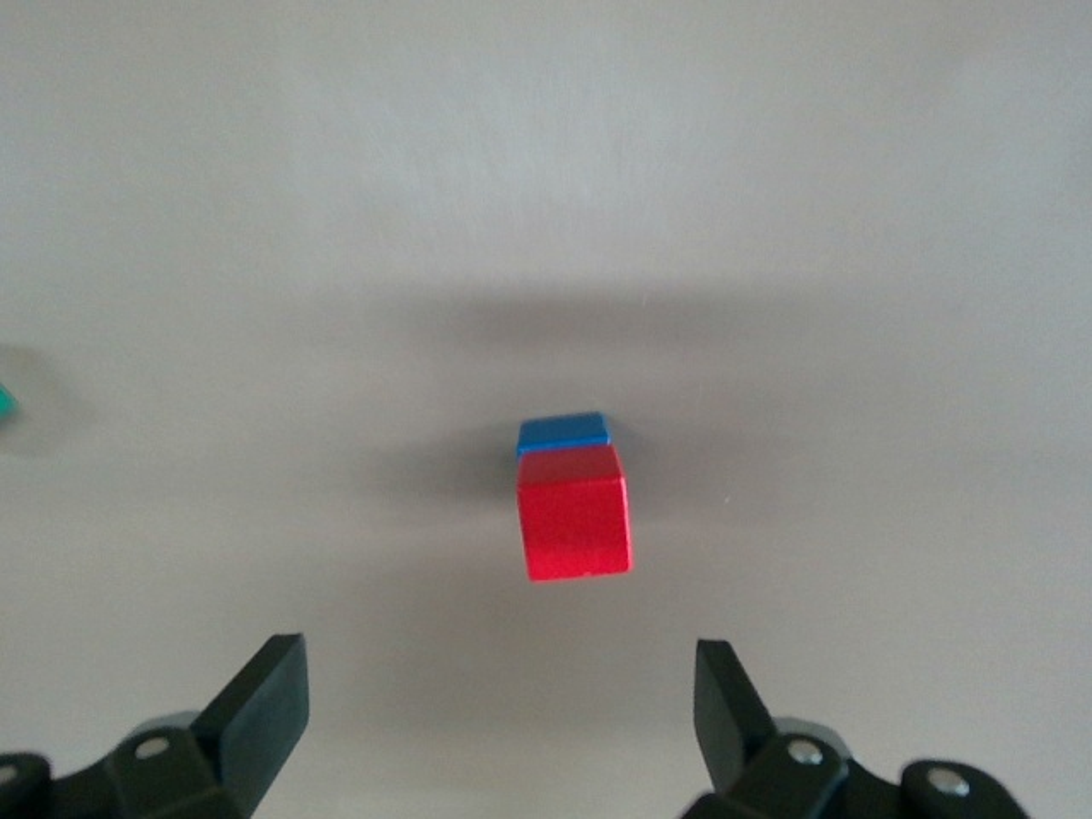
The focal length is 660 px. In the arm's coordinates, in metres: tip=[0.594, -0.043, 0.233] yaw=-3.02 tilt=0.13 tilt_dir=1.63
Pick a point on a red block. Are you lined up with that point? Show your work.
Red block: at (577, 512)
Where the gripper would land: (529, 427)
Error right in the image ≈ 0.023 m
Error up in the image ≈ -0.018 m
Image right, in the arm's axes = (cos(yaw), sin(yaw)) = (cos(-3.02), sin(-3.02)) = (-0.993, -0.121)
Image up, in the arm's axes = (-sin(yaw), cos(yaw)) = (0.121, -0.993)
Move = error right × image right + error up × image up = 0.023 × (-0.993, -0.121) + (-0.018) × (0.121, -0.993) = (-0.025, 0.015) m
New position = tip + move = (0.594, -0.043) + (-0.025, 0.015) = (0.569, -0.028) m
Distance to move = √((-0.025)² + 0.015²) = 0.029 m
Lined up (within 0.02 m)? 0.029 ≥ 0.02, so no
